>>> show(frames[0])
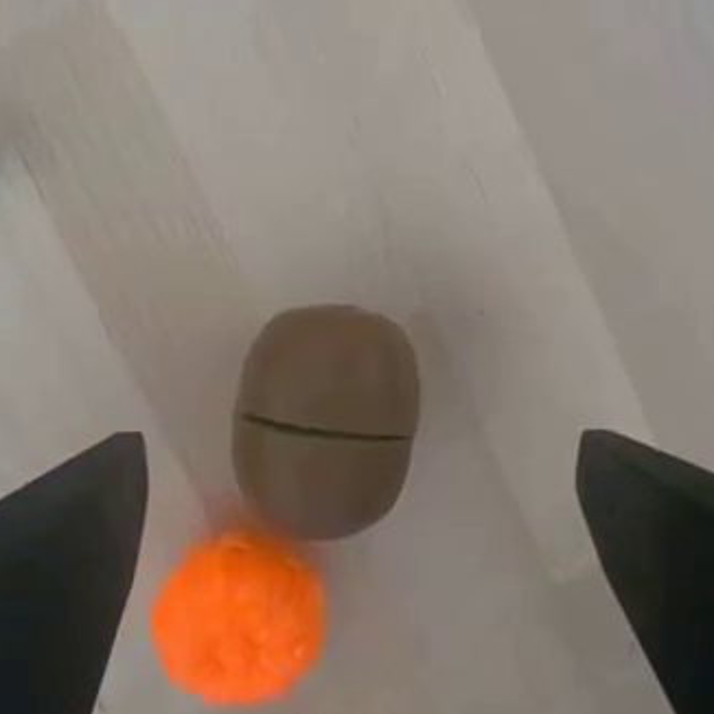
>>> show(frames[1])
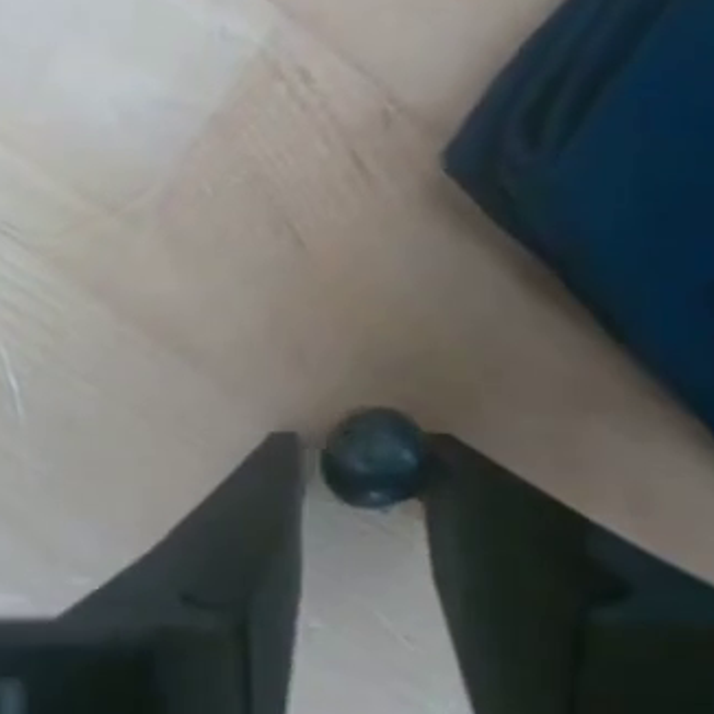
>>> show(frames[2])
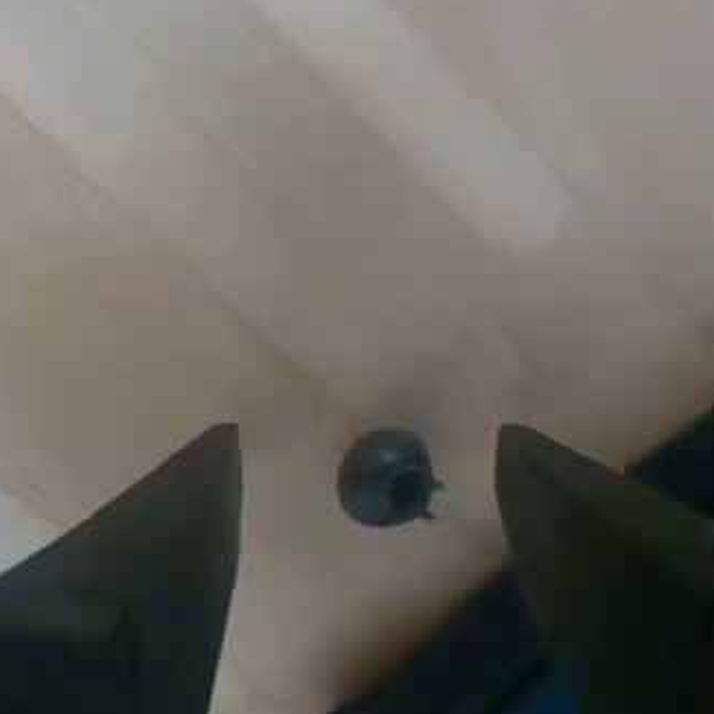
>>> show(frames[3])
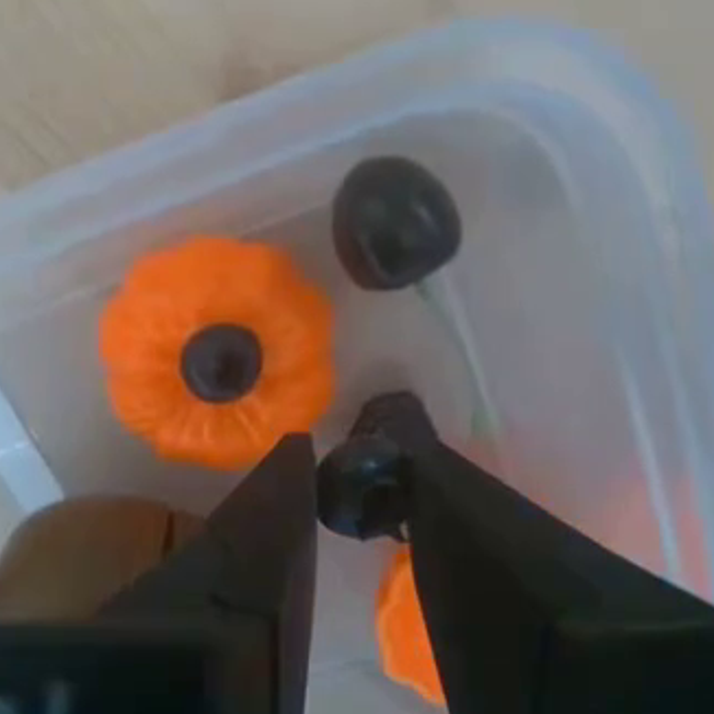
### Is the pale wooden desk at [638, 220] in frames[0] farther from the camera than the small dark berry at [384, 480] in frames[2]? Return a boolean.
True

